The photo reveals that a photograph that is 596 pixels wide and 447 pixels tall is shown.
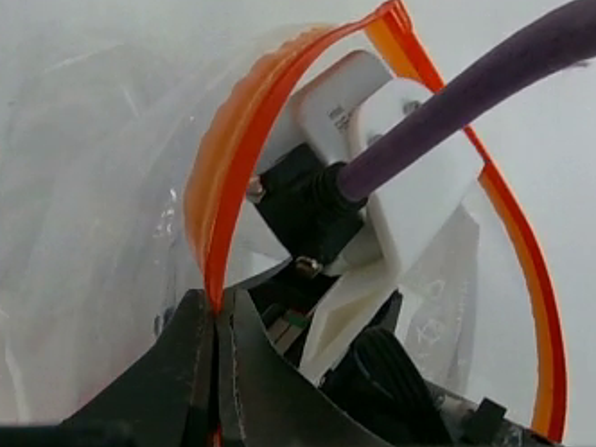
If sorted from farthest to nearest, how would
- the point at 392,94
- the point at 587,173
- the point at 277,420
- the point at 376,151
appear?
1. the point at 587,173
2. the point at 392,94
3. the point at 376,151
4. the point at 277,420

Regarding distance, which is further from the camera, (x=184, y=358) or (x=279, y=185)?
(x=279, y=185)

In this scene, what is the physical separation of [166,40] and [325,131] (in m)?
0.20

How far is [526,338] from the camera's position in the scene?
44.8 centimetres

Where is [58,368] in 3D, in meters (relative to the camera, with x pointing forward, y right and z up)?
(0.300, -0.106, -0.064)

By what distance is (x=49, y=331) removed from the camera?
298mm

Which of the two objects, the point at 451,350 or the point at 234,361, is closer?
the point at 234,361

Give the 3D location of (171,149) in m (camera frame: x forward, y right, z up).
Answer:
(0.324, -0.060, 0.034)

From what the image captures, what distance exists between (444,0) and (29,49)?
0.24 metres

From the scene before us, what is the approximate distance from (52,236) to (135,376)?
8.72 inches

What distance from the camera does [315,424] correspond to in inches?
3.21

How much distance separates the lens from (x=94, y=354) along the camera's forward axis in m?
0.31

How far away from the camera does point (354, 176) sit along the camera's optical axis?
14.0 centimetres

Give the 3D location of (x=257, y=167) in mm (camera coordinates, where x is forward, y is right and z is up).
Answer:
(150, -9, 12)

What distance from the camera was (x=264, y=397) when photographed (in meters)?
0.09

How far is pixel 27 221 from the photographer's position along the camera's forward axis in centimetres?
29.4

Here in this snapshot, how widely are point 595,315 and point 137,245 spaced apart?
31.4 centimetres

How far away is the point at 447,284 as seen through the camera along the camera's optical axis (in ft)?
1.40

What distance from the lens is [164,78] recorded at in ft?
1.07

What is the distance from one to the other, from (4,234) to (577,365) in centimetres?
36.3

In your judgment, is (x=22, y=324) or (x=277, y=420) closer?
(x=277, y=420)

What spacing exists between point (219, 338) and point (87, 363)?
212mm

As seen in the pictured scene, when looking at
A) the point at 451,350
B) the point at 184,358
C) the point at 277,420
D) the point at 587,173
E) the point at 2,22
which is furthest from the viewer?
the point at 587,173
